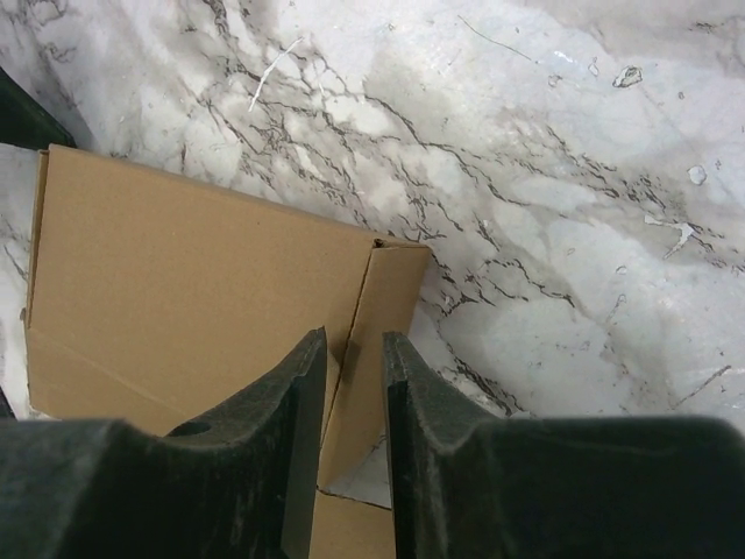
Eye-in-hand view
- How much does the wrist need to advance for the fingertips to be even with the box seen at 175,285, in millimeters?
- 36 mm
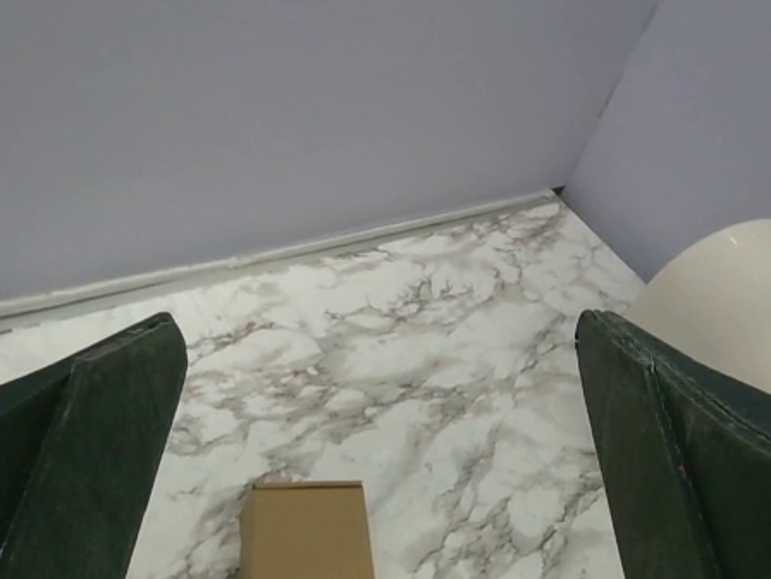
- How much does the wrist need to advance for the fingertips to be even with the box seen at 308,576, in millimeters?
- 47 mm
